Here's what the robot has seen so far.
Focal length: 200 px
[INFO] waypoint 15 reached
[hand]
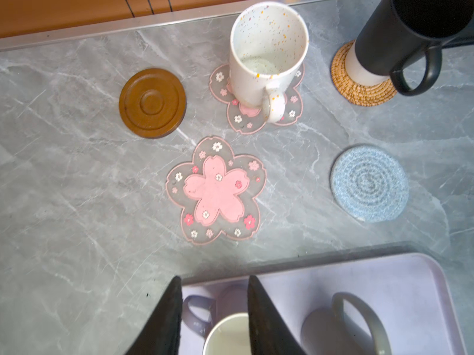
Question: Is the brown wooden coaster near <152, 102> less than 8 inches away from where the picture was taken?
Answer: No.

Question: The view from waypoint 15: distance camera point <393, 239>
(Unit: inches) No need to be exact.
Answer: About 12 inches.

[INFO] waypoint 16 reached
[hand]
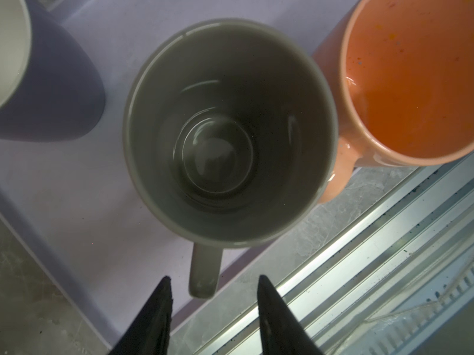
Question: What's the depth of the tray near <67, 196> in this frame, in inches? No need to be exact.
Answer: About 7 inches.

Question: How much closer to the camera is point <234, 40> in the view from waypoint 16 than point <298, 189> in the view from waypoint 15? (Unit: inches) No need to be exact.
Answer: 9 inches.

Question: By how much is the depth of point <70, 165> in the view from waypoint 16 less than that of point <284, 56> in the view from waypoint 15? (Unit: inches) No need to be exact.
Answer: 5 inches.

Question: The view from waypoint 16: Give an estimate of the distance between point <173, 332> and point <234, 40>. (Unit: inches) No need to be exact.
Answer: About 9 inches.

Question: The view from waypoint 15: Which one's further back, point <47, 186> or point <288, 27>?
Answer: Point <47, 186>.

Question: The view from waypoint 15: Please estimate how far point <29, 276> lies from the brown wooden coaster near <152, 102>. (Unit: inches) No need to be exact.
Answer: About 12 inches.

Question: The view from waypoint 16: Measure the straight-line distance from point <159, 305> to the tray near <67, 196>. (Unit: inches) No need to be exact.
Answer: About 6 inches.

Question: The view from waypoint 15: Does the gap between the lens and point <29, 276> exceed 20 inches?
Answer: No.

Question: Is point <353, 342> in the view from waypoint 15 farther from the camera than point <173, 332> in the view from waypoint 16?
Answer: Yes.

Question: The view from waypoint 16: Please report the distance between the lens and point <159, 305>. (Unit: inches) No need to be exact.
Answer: About 3 inches.

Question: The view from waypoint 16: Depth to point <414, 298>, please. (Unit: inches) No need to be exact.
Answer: About 9 inches.

